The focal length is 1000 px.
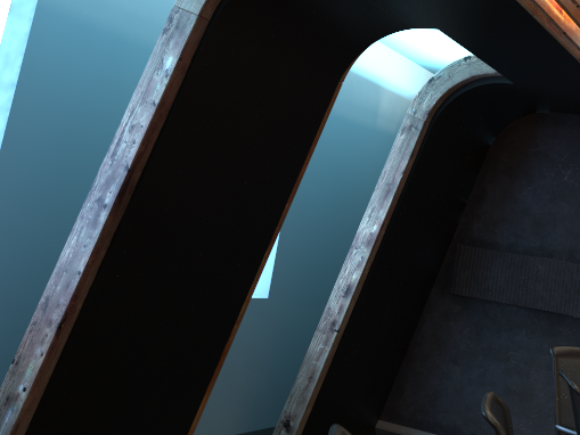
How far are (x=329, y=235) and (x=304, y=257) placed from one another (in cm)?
47

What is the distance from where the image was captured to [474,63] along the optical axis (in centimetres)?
788

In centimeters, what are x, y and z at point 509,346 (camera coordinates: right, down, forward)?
(196, 113, 927)

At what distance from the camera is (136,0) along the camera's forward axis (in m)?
6.53

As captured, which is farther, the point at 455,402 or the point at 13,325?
the point at 455,402

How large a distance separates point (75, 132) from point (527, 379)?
4.86m

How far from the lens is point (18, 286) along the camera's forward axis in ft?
20.1

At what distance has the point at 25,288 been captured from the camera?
618 centimetres

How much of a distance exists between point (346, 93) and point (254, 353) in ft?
8.09

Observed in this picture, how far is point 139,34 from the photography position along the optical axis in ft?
21.7

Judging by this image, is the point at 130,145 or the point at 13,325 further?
the point at 13,325

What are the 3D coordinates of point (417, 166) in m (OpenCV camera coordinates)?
(1.03, -0.40, 8.21)

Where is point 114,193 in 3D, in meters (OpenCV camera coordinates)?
(-0.89, -0.13, 5.28)

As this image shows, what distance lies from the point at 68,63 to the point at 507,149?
15.5ft

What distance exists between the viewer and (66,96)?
20.2ft

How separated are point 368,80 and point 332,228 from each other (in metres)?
1.48

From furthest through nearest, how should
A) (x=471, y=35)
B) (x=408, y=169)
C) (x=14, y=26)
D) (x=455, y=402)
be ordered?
(x=455, y=402) > (x=408, y=169) > (x=471, y=35) > (x=14, y=26)

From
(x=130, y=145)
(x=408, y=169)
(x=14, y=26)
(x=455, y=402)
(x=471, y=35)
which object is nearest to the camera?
(x=130, y=145)

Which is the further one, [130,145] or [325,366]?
[325,366]

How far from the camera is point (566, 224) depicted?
9087mm

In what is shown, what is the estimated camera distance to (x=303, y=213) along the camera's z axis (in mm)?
8999

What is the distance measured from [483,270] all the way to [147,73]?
5.01 metres

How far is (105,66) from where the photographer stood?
639cm
